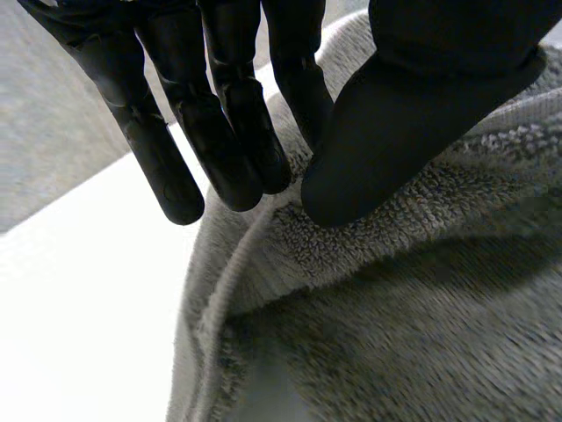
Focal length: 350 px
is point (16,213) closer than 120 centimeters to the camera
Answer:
Yes
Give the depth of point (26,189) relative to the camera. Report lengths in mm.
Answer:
531 millimeters
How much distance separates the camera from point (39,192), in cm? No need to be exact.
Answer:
54 centimeters
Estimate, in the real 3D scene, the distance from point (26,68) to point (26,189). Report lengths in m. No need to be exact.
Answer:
0.18 meters
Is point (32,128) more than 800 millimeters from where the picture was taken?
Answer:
No
